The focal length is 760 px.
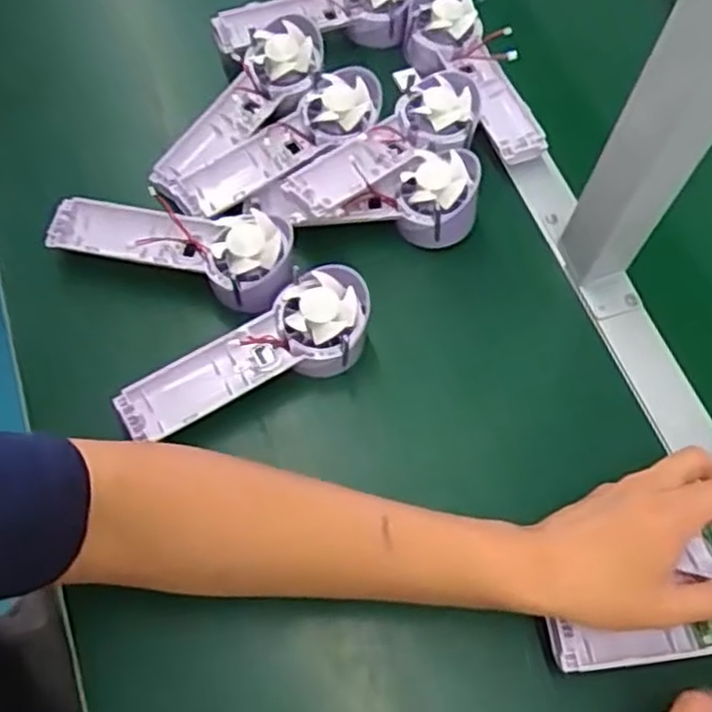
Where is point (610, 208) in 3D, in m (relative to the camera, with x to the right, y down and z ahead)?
(0.167, -0.096, 0.495)

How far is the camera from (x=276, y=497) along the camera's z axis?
383 millimetres

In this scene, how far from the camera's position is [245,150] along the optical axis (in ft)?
1.842

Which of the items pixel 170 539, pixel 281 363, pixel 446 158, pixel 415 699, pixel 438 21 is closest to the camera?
pixel 170 539

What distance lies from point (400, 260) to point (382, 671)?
286mm

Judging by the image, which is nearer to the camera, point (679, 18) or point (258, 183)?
point (679, 18)

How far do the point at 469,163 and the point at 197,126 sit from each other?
0.684 feet

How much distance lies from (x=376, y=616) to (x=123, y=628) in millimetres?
150

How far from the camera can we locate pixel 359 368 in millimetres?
549

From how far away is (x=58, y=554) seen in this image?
1.227 ft

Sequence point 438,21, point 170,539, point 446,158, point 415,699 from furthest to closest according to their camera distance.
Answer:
point 438,21
point 446,158
point 415,699
point 170,539

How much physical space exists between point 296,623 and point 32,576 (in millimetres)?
157

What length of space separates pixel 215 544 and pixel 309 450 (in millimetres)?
156

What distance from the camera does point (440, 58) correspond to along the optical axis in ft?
2.046

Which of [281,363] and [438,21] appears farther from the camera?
[438,21]

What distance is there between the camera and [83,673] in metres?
0.433

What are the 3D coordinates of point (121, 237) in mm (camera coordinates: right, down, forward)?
(-160, -80, 514)

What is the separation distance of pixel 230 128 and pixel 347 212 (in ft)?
0.399

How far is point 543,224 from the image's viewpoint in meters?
0.587

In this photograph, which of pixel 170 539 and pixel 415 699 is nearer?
pixel 170 539

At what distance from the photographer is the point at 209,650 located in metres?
0.446

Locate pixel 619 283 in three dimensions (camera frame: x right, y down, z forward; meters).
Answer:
(0.196, -0.054, 0.562)

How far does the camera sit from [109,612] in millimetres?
445
